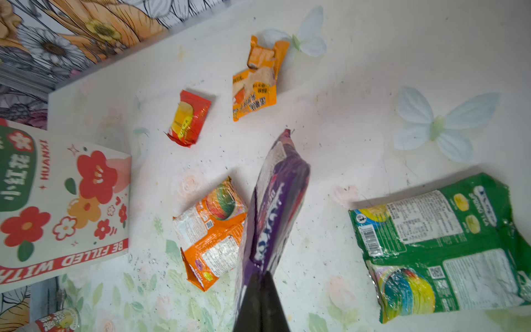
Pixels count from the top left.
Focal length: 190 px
If this photo were mirrored left-to-right, would the small yellow-orange packet near [255, 82] then appear to the right of the green packet near [447, 251]?
yes
Is the x-value of the small red packet near [192, 109] larger than that of the green packet near [447, 251] in the image?
no
